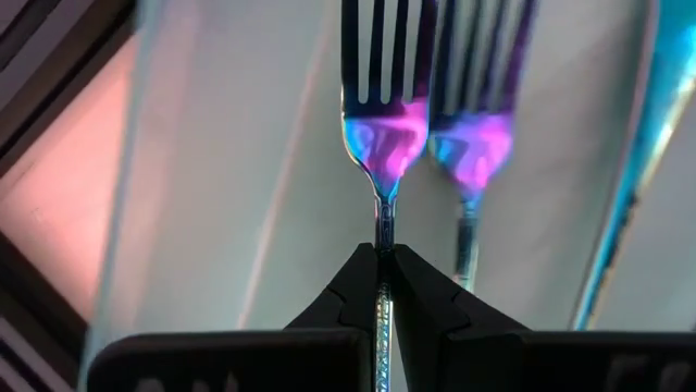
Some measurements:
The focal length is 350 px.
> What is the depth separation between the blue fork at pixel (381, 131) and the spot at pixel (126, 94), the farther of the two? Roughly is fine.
2 centimetres, approximately.
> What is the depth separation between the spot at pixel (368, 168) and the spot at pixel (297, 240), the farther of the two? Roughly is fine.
2 centimetres, approximately.
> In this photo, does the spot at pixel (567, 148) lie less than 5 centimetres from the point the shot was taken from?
nope
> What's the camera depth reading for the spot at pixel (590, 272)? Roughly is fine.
Estimated at 11 centimetres.
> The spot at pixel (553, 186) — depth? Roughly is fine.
Roughly 10 centimetres.
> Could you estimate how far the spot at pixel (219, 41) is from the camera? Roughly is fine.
The camera is 11 centimetres from the spot at pixel (219, 41).
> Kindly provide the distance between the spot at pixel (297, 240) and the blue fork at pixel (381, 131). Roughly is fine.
About 5 centimetres.
